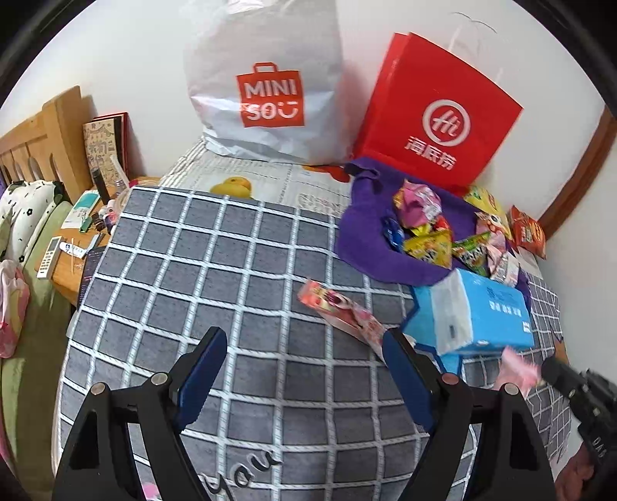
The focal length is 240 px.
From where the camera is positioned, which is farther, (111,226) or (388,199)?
(111,226)

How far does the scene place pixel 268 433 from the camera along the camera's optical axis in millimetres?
149

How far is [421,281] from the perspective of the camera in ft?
0.815

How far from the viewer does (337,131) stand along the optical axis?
316mm

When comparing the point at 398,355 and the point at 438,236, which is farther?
the point at 438,236

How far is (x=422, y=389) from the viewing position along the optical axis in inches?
2.67

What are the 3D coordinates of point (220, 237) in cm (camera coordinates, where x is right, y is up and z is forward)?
(-8.9, 3.3, 23.9)

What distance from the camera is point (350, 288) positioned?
0.806 feet

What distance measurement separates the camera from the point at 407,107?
276 millimetres

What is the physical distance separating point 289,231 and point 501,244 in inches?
15.42

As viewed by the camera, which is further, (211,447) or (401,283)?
(401,283)

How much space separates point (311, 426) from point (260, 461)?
0.168 ft

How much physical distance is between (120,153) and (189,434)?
2.154 feet

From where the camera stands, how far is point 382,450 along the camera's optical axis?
0.150m

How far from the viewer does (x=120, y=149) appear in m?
0.423

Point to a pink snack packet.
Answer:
[519, 370]

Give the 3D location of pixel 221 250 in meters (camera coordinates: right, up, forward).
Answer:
(-0.085, 0.018, 0.232)

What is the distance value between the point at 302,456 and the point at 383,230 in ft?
0.764
